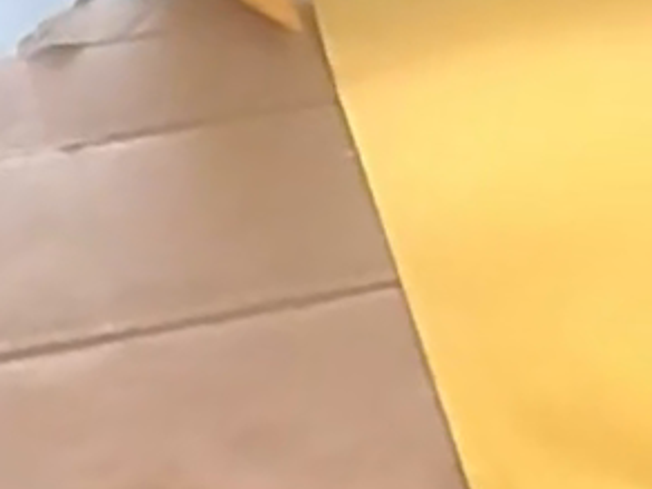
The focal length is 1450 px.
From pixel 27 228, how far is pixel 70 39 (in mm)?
61

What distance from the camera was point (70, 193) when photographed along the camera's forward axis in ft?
1.22

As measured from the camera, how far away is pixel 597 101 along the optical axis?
389 millimetres

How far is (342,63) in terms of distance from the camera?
0.40 metres

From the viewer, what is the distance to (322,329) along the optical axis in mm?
356

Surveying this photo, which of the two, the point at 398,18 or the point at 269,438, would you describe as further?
the point at 398,18

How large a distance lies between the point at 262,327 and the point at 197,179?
0.153ft

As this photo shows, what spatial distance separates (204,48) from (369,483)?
0.13m

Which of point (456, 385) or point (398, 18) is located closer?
point (456, 385)

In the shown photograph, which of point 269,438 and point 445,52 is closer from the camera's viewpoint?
point 269,438

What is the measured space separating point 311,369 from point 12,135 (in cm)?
10.4

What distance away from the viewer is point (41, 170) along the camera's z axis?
1.233ft

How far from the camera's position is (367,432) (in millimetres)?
344

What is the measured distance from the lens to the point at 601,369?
0.36m

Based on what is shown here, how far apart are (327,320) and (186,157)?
0.06 m

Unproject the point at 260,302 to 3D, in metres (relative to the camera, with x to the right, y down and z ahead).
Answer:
(-0.016, 0.014, 0.359)

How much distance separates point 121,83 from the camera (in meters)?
0.39

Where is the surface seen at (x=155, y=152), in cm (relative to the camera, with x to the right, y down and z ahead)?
(-4.5, -2.4, 38.1)

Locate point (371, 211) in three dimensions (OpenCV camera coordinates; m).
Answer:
(0.012, -0.009, 0.374)

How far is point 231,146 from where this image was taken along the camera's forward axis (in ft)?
1.26

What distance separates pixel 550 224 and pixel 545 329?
1.16 inches
